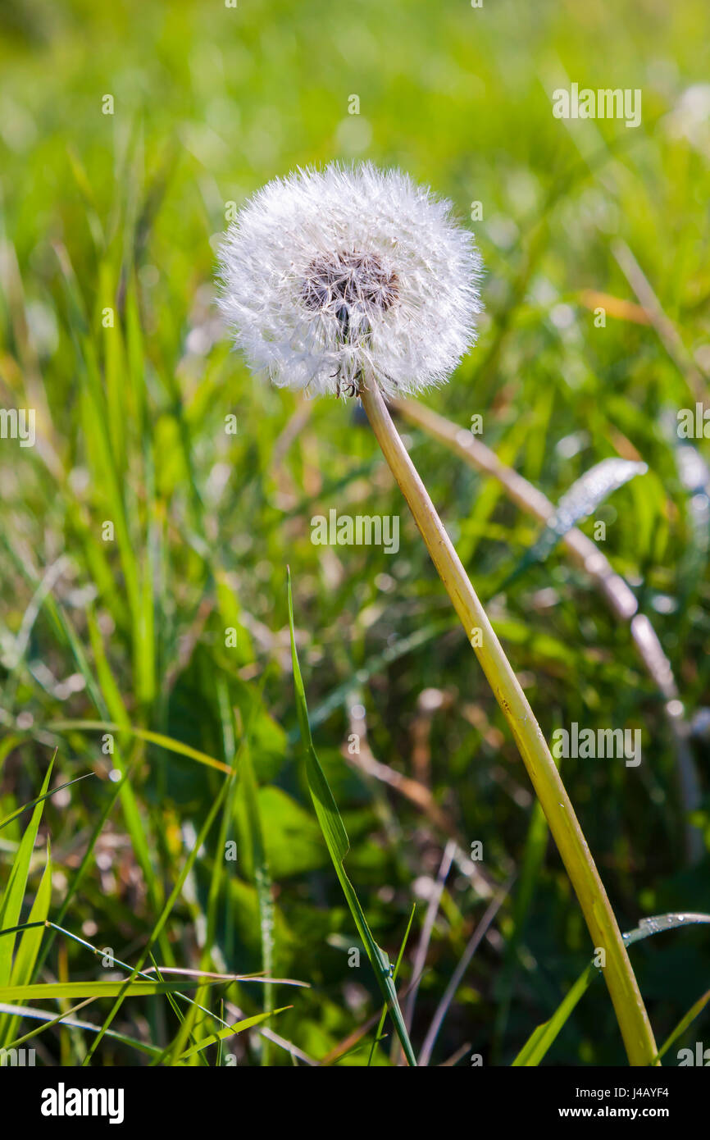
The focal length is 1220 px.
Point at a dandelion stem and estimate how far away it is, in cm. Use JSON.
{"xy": [525, 739], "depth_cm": 19.8}
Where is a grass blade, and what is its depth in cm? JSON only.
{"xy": [342, 848], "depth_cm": 21.2}
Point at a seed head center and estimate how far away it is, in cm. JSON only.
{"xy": [349, 284], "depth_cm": 20.7}
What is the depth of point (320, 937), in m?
0.293
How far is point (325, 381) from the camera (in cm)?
20.1
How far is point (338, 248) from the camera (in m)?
0.206
